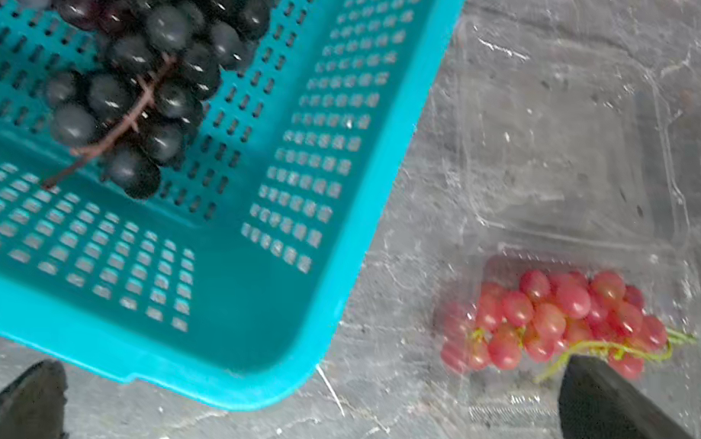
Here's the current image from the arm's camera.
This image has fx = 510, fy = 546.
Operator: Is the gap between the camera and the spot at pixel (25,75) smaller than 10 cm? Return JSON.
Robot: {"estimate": false}
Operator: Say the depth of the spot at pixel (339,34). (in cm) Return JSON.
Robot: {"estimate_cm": 28.5}
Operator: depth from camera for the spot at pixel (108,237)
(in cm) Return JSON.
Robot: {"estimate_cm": 23.4}
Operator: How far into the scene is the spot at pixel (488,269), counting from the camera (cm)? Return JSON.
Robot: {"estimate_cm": 36.5}
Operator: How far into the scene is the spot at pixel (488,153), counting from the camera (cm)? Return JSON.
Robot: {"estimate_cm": 35.9}
